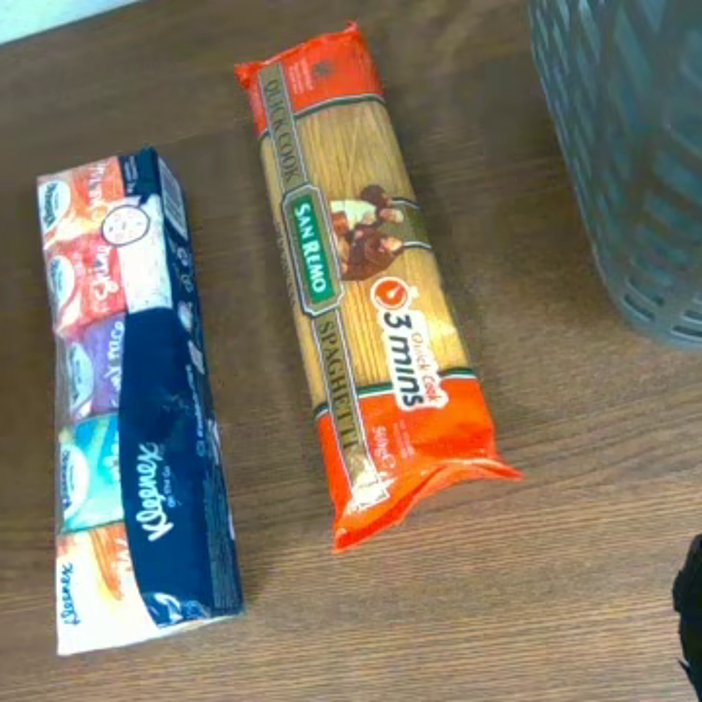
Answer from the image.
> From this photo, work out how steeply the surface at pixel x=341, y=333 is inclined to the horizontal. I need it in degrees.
8 deg.
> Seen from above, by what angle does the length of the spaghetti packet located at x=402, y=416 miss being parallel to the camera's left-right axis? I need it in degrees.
77 deg.
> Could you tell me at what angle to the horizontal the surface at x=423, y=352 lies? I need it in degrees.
17 deg.
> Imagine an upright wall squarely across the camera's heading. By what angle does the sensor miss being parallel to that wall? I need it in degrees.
67 deg.
